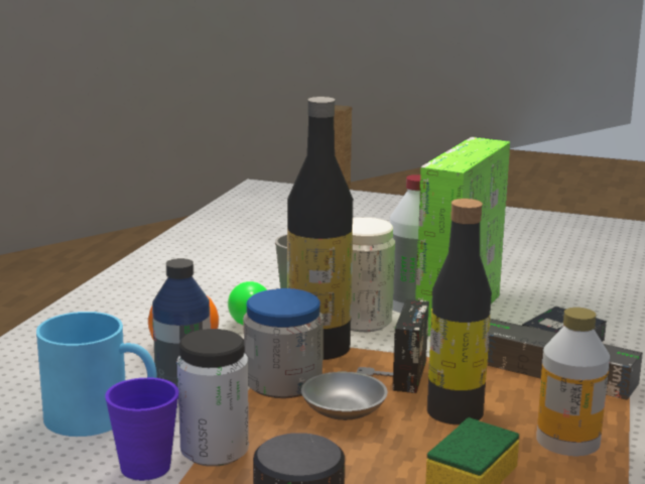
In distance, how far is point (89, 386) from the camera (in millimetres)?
1083

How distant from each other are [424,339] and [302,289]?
150mm

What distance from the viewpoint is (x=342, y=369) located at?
1.250 meters

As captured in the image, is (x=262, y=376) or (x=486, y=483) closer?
(x=486, y=483)

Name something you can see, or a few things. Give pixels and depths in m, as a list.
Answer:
- bottle (573, 387): 1.048 m
- jar (372, 274): 1.326 m
- bowl (344, 394): 1.179 m

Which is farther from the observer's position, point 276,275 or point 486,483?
point 276,275

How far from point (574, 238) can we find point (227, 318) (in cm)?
61.7

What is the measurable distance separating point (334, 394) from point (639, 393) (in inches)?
13.33

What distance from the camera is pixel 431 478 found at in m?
1.004

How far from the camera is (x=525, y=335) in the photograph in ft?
4.099

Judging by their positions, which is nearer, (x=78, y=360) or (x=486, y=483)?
(x=486, y=483)

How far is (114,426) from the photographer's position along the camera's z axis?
3.302 feet

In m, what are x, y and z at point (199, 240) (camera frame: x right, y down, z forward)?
(-0.192, -0.002, 1.684)

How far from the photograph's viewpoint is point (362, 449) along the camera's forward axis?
3.539 feet

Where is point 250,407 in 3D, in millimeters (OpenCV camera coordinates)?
(-77, 177, 1158)

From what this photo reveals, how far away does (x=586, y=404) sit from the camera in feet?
3.457

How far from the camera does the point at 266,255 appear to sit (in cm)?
162.1

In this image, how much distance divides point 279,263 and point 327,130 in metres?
0.225
